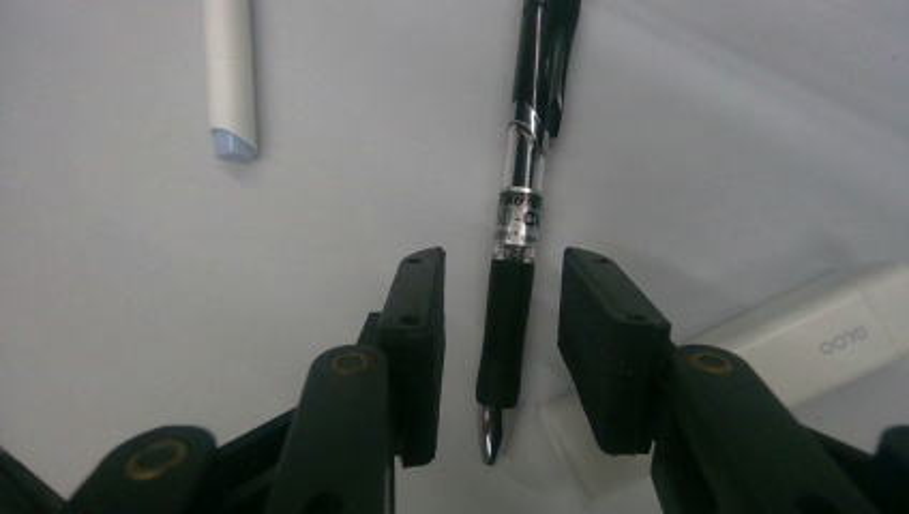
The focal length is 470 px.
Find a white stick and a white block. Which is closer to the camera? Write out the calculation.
White stick: at (232, 76), depth ≈ 13.6 cm
White block: at (815, 343), depth ≈ 10.3 cm
Compare the depths: 10.3 < 13.6
Closer: white block
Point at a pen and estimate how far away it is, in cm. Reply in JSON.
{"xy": [526, 204], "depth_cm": 12.4}
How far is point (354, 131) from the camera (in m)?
0.14
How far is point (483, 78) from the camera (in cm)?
13.7
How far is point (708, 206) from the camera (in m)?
0.13
